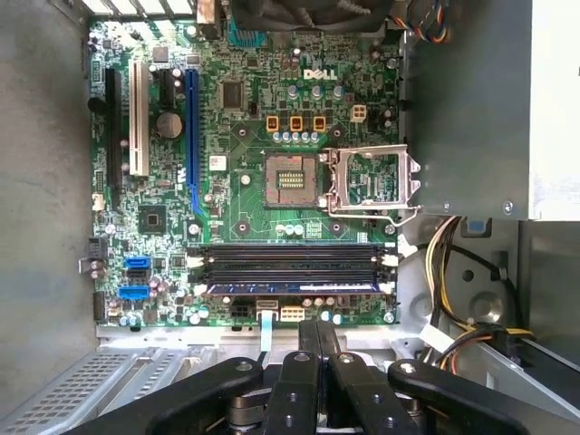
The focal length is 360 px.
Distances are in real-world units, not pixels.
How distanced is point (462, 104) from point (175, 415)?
206 mm

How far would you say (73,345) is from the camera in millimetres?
265

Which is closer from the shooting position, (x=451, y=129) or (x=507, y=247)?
(x=451, y=129)

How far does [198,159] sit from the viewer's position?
0.28m

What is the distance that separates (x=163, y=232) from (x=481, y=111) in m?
0.23

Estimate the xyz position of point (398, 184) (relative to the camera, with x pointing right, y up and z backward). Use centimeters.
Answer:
(8.1, 2.8, -26.9)

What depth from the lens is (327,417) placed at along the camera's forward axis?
0.367 feet

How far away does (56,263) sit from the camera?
0.814ft

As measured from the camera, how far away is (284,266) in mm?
285

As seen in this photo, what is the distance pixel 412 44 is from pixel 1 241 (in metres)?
0.31

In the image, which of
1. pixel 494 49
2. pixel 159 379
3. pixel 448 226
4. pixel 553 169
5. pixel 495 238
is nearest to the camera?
pixel 553 169

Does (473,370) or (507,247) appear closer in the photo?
(473,370)

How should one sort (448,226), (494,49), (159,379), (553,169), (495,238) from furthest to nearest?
(495,238)
(448,226)
(159,379)
(494,49)
(553,169)

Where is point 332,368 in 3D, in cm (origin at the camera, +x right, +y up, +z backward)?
(1.3, -4.6, -11.2)

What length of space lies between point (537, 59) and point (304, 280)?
0.662 ft

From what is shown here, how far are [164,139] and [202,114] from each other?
36 mm

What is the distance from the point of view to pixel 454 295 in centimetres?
30.4

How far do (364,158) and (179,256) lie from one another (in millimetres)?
169

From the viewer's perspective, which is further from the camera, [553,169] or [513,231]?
[513,231]

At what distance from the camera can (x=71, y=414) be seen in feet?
0.66

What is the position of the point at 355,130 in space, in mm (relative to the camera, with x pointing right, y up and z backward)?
(52, 72, -287)

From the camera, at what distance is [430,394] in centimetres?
9.8

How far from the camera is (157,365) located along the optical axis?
0.26 meters
